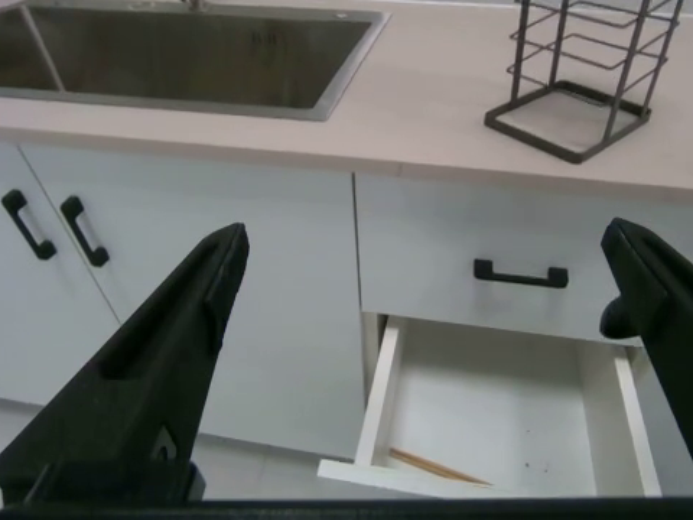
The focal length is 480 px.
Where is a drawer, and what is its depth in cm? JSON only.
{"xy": [507, 405], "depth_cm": 71.0}
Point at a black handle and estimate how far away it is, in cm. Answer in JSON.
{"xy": [13, 200], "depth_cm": 57.2}
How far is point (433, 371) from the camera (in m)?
0.746
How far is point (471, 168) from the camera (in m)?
0.435
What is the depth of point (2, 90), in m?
0.565
